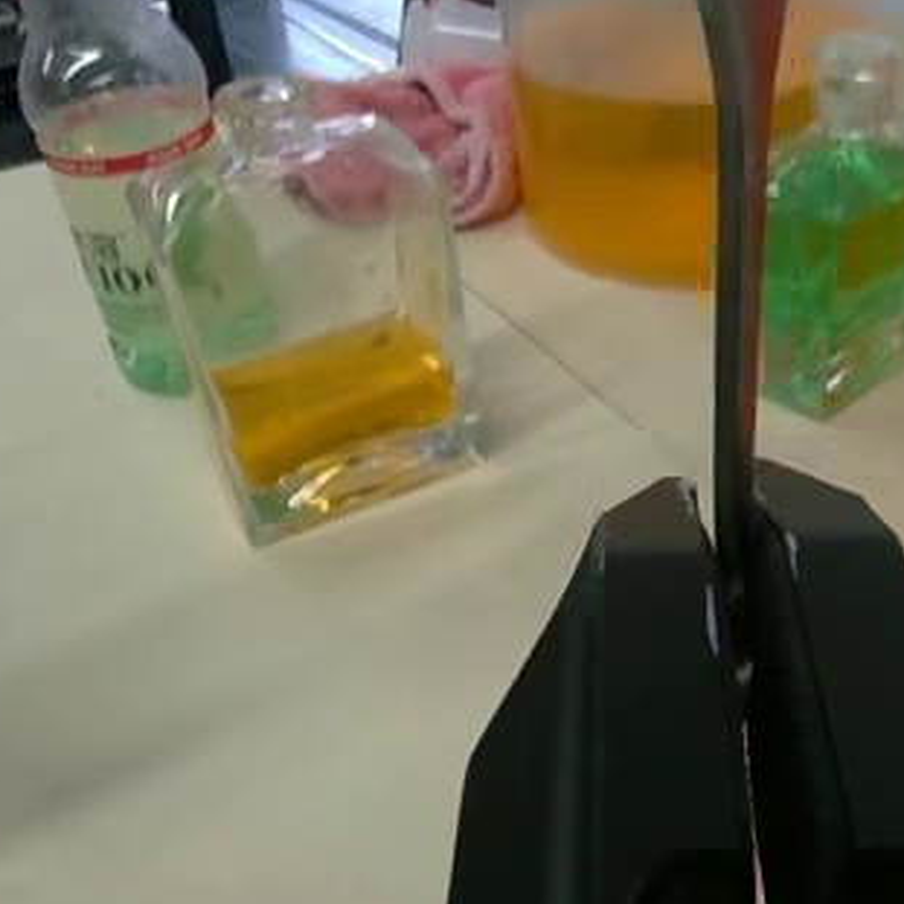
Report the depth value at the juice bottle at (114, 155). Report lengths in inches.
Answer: 16.0 inches.
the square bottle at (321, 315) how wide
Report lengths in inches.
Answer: 3.5 inches.
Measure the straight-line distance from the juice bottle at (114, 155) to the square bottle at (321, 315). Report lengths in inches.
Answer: 4.5 inches.
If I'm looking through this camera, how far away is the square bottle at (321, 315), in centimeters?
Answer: 36.4 centimeters.
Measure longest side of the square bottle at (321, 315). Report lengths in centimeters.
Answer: 14.5 centimeters.
